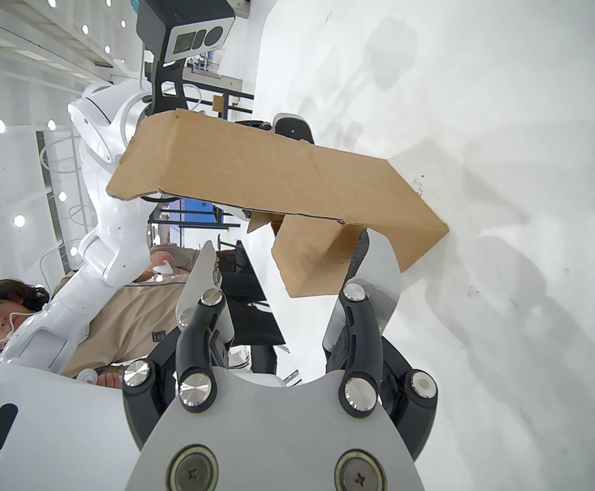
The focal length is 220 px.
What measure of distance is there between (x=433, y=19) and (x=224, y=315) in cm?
23.0

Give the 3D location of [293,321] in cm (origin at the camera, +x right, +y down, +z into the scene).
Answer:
(1.7, 13.7, 36.7)

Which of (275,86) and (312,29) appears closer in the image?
(312,29)

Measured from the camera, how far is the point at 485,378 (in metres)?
0.110

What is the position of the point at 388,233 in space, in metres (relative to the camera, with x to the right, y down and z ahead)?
(0.058, -0.003, 0.120)

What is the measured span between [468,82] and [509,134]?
0.144ft

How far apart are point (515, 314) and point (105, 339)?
0.919 meters

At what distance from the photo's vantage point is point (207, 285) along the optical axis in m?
0.102

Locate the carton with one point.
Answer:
(307, 264)

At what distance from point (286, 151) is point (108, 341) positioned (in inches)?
33.58

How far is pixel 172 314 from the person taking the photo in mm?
760

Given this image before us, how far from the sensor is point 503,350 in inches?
4.08

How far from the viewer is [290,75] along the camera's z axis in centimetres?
38.6

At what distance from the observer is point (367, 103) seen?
203 millimetres

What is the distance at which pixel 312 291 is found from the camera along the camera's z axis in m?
0.155

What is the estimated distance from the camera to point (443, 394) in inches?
5.21

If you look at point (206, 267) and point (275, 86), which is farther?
point (275, 86)

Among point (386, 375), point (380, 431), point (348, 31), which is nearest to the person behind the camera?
point (380, 431)
